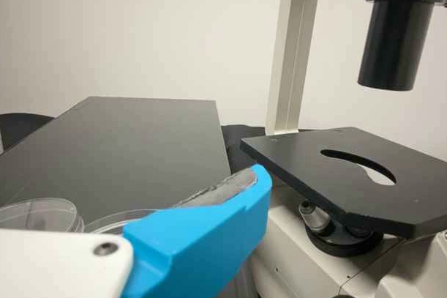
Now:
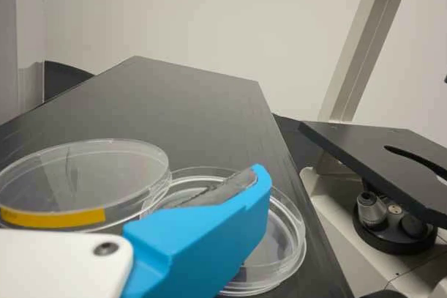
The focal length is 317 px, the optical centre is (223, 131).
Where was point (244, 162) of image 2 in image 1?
[179, 193]
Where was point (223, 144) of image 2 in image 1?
[161, 177]
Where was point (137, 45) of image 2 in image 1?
[100, 81]
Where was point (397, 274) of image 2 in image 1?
[348, 277]
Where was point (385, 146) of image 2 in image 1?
[321, 151]
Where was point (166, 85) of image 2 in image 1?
[114, 123]
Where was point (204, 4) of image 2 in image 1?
[158, 32]
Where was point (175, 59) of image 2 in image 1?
[140, 89]
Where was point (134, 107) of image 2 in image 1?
[74, 154]
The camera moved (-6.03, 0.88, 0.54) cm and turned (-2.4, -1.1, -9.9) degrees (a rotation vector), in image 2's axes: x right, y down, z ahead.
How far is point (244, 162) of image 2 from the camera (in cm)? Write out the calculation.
Same point in image 1: (179, 193)
Lens distortion: small
Corrected for the turn = (179, 193) rotated by (2.4, 1.1, 9.9) degrees = (177, 171)
Parallax in x = 177 - 244 = -67 px
Pixels from centre = 177 - 223 = -46 px
Depth = (focal length * move right - pixels from centre * move ahead) / parallax = (317 * (-6.03) - (-46) * 0.54) / (-67) = (-1911.51 - (-24.84)) / (-67) = -1886.67 / (-67) = 28.2 cm
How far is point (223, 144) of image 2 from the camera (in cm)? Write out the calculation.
Same point in image 1: (161, 177)
Lens distortion: small
Corrected for the turn = (161, 177) rotated by (2.4, 1.1, 9.9) degrees = (162, 153)
Parallax in x = 162 - 223 = -61 px
Pixels from centre = 162 - 223 = -61 px
Depth = (focal length * move right - pixels from centre * move ahead) / parallax = (317 * (-6.03) - (-61) * 0.54) / (-61) = (-1911.51 - (-32.94)) / (-61) = -1878.57 / (-61) = 30.8 cm
